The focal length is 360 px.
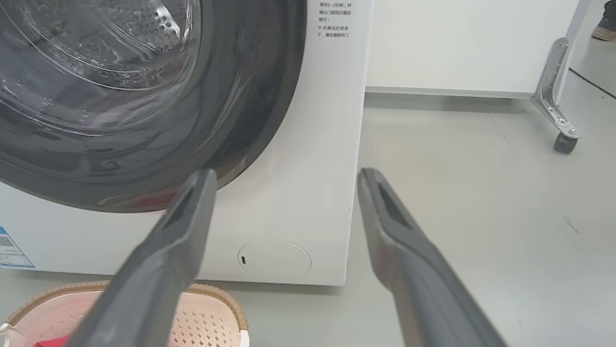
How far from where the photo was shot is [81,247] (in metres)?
0.534

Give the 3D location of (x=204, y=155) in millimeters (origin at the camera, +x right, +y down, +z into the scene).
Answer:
(-112, -20, 386)

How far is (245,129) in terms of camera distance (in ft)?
1.196

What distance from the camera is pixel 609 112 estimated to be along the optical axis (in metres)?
1.067

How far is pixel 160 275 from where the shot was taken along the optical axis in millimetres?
72

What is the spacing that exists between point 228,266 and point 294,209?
0.521 ft

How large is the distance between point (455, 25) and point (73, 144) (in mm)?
862

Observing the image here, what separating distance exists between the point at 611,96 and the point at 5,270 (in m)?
1.660

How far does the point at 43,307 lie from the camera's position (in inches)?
16.68

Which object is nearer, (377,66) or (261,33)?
(261,33)

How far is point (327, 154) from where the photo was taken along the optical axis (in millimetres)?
412

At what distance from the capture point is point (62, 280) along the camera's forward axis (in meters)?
0.614

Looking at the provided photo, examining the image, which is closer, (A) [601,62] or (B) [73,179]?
(B) [73,179]

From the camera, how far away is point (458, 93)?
1003 mm

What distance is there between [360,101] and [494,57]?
0.736 metres

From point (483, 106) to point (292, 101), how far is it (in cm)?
93.7

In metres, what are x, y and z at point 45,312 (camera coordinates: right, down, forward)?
(-0.318, 0.168, 0.424)

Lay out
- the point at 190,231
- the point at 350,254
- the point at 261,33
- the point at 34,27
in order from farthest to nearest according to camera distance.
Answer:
the point at 350,254 > the point at 34,27 > the point at 261,33 > the point at 190,231

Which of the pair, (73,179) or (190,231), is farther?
(73,179)

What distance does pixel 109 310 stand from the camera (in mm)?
62

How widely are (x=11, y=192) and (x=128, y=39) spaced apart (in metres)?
0.282

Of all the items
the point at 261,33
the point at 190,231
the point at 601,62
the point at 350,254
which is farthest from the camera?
the point at 601,62

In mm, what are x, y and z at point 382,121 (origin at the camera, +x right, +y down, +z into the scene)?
(215, -152, 1057)
